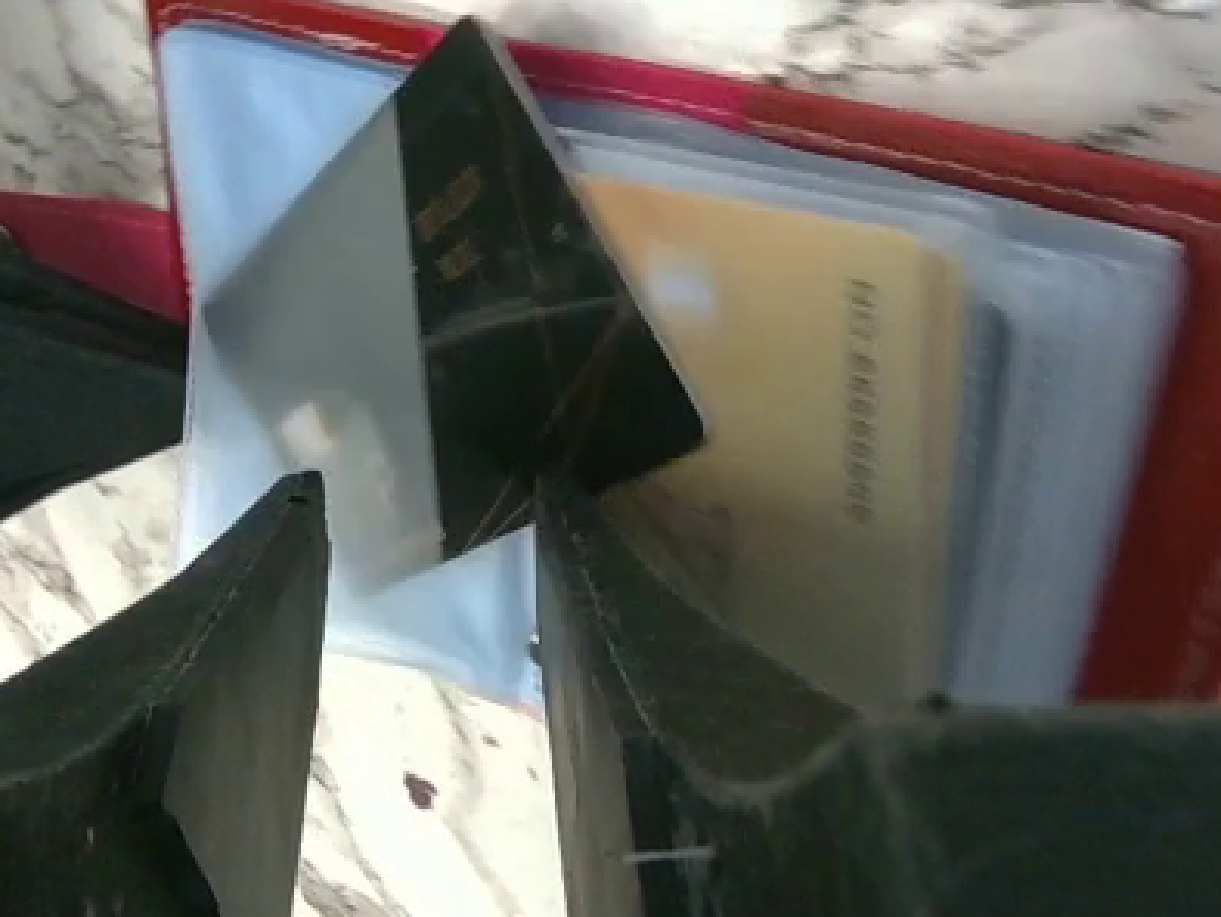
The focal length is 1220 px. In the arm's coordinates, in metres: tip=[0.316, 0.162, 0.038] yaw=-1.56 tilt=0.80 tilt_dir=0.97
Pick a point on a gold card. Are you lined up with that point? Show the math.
Gold card: at (810, 326)
Spot straight below the gripper: (488, 465)
Offset right in the image ≈ 0.043 m
Offset up in the image ≈ 0.034 m
Image right, in the arm's axes = (cos(yaw), sin(yaw)) = (cos(-1.56), sin(-1.56)) = (0.011, -1.000)
Image up, in the arm's axes = (-sin(yaw), cos(yaw)) = (1.000, 0.011)
Move = offset right × image right + offset up × image up = 0.043 × (0.011, -1.000) + 0.034 × (1.000, 0.011) = (0.034, -0.043) m
Goal = tip + move = (0.316, 0.162) + (0.034, -0.043) = (0.350, 0.119) m
Distance to move = √(0.034² + (-0.043)²) = 0.055 m
Lined up (within 0.02 m)? 0.055 ≥ 0.02, so no
